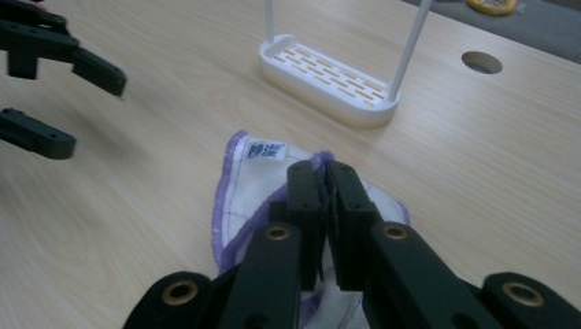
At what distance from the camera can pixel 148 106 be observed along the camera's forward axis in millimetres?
312

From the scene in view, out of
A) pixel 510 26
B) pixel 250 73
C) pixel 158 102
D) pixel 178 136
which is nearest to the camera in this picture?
pixel 178 136

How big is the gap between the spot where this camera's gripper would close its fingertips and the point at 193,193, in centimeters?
16.5

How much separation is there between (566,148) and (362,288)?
0.336 metres

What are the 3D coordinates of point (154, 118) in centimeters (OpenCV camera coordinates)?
(-13.8, -4.7, 30.1)

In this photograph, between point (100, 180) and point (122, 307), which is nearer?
point (122, 307)

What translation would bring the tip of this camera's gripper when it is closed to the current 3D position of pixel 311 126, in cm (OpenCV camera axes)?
(1.3, -4.4, 18.7)

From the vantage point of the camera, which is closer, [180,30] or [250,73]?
[250,73]

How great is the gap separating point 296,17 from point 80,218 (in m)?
0.369

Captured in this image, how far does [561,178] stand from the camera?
10.61 inches

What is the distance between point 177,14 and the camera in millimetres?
426

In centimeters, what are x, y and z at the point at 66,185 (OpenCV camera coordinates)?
(-19.0, 1.8, 25.1)

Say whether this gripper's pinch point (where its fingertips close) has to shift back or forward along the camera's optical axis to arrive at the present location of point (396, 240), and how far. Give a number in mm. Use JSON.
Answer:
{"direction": "back", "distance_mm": 46}

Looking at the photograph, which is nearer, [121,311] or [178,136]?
[121,311]

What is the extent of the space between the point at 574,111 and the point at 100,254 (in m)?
0.480

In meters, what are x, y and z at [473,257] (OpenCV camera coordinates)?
(0.138, 0.070, 0.223)

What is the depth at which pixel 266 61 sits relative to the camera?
32.4cm

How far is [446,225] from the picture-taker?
9.39 inches

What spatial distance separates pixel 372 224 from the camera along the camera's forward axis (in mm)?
75

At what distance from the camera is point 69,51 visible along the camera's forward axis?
22.4cm

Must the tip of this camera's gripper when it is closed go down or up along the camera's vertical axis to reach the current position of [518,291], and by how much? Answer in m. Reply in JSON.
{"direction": "down", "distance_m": 0.017}

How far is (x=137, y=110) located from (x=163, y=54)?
0.101 m

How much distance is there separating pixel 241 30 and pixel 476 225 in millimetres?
357

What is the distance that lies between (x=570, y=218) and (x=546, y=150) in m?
0.076

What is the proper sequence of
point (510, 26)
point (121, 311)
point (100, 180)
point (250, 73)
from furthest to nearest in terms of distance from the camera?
1. point (510, 26)
2. point (250, 73)
3. point (100, 180)
4. point (121, 311)

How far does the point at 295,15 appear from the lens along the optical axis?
1.428 ft

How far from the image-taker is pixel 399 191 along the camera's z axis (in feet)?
0.843
